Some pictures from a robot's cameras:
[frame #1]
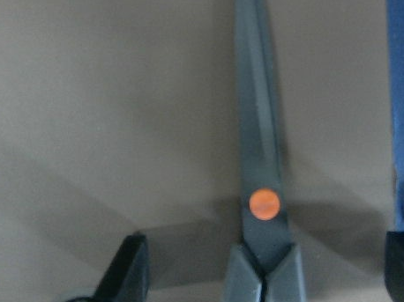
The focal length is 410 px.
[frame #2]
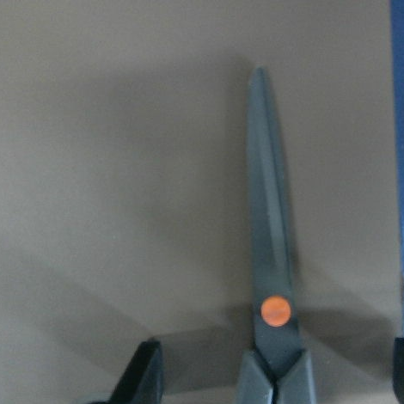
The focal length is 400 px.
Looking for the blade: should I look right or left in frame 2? Right
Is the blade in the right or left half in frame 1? Right
